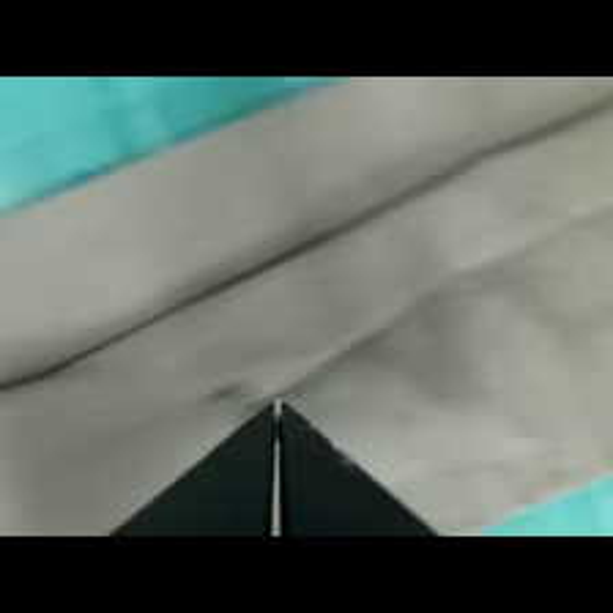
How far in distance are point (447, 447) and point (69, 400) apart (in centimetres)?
13.4

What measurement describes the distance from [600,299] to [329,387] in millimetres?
110

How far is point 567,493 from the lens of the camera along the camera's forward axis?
260 mm

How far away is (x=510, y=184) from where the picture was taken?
0.769 ft

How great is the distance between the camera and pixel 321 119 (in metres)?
0.213

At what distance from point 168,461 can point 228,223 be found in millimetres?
81

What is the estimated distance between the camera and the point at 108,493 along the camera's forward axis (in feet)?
0.701

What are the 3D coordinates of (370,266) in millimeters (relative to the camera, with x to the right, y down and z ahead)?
(29, -17, 226)

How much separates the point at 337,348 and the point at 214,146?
0.259 ft

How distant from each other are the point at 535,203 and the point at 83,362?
16.6cm

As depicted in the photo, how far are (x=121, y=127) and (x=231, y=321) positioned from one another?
7.0 centimetres

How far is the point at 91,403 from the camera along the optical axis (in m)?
0.210

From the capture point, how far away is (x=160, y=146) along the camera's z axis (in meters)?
0.204

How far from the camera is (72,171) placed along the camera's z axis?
0.654 feet

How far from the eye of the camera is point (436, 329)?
0.770ft

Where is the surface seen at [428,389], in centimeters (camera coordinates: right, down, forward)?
(5.1, 2.6, 23.6)

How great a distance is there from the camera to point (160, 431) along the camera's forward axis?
216 millimetres

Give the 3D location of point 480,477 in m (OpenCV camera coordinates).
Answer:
(0.073, 0.061, 0.248)
